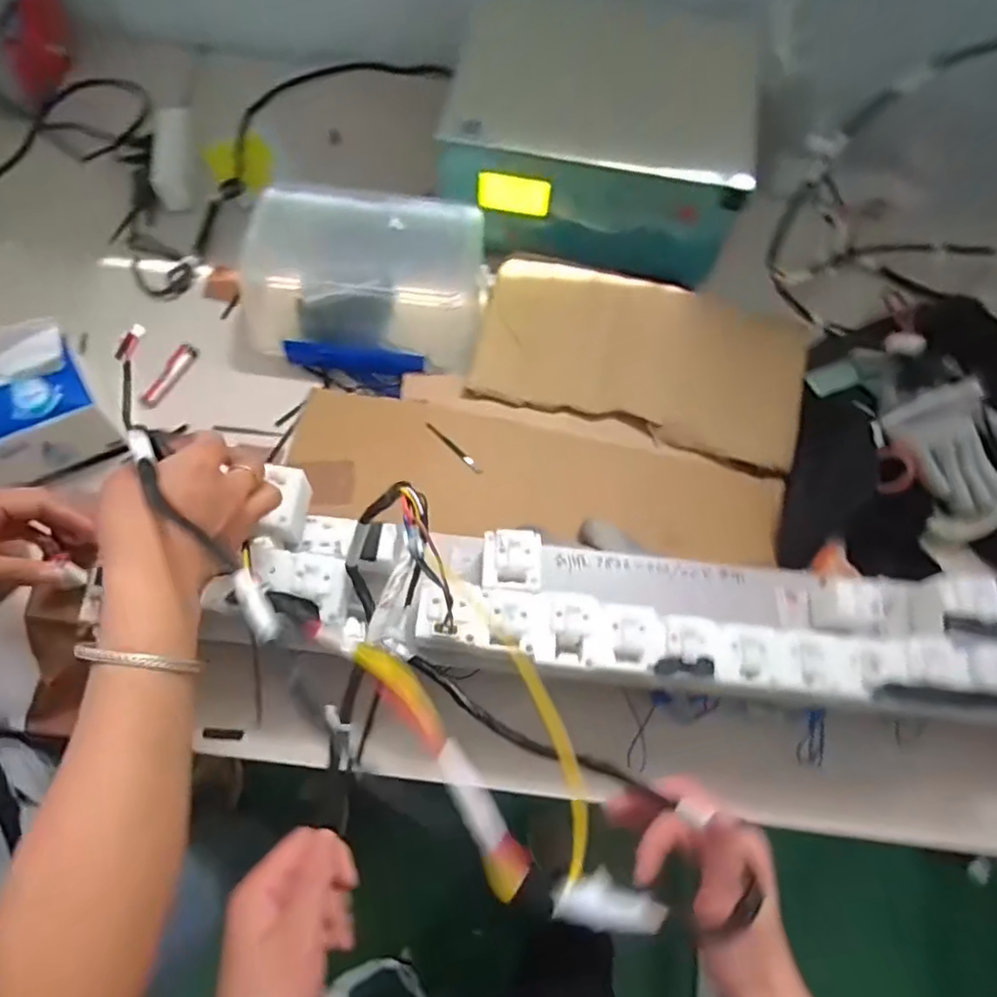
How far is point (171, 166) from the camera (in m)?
0.698
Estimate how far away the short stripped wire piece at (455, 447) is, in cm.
61.7
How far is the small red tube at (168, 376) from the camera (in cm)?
64.2
